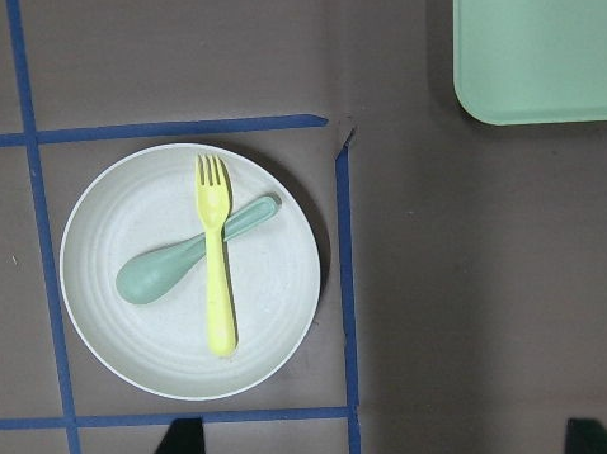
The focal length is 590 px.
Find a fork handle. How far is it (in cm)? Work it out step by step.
Location: (222, 337)
Endpoints: (220, 228), (222, 355)
Size in the image = √((222 − 220)² + (355 − 228)²) = 127 px
Real size ≈ 10.4 cm
Depth = focal length × real size ÷ size in the image = 590 × 10.4 ÷ 127 = 48.3 cm
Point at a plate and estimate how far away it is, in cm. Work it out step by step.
Location: (137, 207)
Endpoints: (96, 178), (282, 364)
Size in the image = √((282 − 96)² + (364 − 178)²) = 263 px
Real size ≈ 20.2 cm
Depth = focal length × real size ÷ size in the image = 590 × 20.2 ÷ 263 = 45.3 cm
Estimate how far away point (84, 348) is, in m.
0.49
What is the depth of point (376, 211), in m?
0.46
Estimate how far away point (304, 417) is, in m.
0.49
